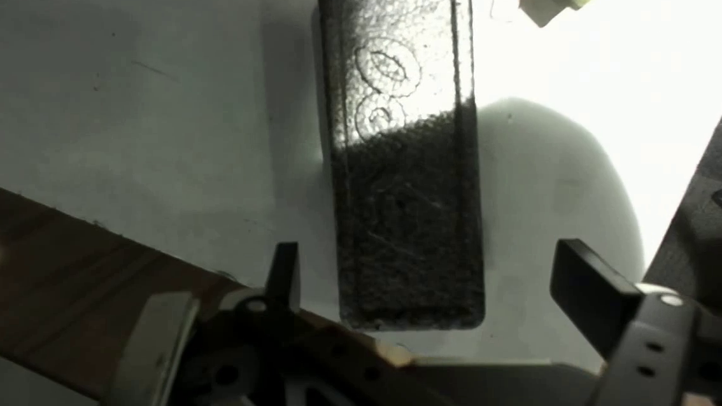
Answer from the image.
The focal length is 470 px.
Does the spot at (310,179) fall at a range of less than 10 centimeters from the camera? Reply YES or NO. NO
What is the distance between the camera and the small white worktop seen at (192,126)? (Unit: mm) Along the camera's viewing axis, the small white worktop seen at (192,126) is 189 millimeters out.
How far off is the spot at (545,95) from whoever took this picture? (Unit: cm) The spot at (545,95) is at a depth of 17.6 centimeters.
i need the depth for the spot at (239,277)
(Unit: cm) The distance between the lens and the spot at (239,277) is 18.8 centimeters.
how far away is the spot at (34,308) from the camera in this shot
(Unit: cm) Seen from the camera, the spot at (34,308) lies at a depth of 34.9 centimeters.
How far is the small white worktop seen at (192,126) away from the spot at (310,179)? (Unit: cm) The direct distance between the small white worktop seen at (192,126) and the spot at (310,179) works out to 5.3 centimeters.
